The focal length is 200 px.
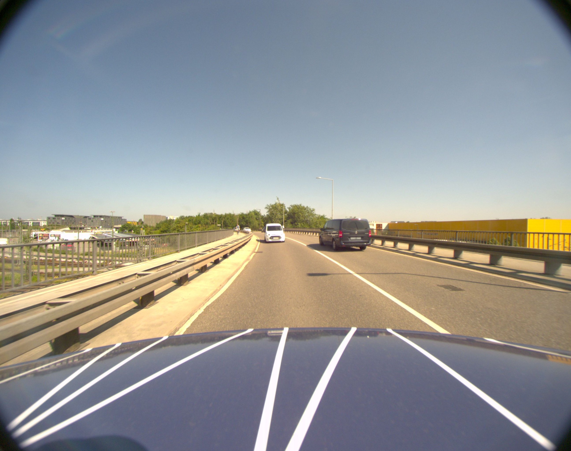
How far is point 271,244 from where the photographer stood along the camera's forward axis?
57.2 feet

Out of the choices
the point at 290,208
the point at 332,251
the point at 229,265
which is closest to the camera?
the point at 229,265

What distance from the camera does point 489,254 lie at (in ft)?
20.6

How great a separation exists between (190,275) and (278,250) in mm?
8848

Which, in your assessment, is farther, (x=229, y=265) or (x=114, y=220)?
(x=114, y=220)

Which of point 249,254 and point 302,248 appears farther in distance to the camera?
point 302,248

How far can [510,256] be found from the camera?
574 centimetres

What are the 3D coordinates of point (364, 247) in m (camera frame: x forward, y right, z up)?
(9.25, 3.59, -0.90)

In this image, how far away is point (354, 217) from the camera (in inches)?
2785

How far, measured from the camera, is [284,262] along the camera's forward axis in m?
9.03

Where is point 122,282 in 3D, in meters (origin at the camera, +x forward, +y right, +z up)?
(5.44, -4.46, -1.49)

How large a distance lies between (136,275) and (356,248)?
8548mm

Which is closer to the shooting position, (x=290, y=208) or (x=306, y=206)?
(x=306, y=206)

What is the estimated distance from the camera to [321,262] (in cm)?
877

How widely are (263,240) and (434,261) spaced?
17.9 metres

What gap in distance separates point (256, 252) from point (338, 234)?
5.10 meters

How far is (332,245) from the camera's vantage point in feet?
39.1

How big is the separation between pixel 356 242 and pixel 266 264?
428cm

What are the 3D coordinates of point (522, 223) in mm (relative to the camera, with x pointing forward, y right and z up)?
(73368, 86269, 1418)

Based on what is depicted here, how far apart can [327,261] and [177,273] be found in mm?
6026

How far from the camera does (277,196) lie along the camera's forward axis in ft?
217

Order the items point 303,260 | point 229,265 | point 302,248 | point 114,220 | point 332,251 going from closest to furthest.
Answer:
point 229,265 < point 303,260 < point 332,251 < point 302,248 < point 114,220

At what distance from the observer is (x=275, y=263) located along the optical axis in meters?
8.85
